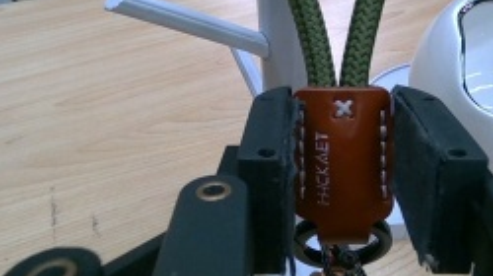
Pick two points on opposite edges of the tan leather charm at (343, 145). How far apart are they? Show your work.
Real size ≈ 3.4 cm
Endpoints: (343, 87), (343, 243)
Size in the image = 243 - 87 = 156 px
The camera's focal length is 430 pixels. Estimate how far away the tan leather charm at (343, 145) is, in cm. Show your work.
Distance from the camera = focal length · real size / size in the image = 430 · 3.4 / 156 = 9.4 cm
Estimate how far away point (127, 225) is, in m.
0.245
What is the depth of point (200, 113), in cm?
31.7
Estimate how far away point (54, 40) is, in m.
0.382
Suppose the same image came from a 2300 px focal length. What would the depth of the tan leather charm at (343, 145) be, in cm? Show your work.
Distance from the camera = focal length · real size / size in the image = 2300 · 3.4 / 156 = 50.1 cm
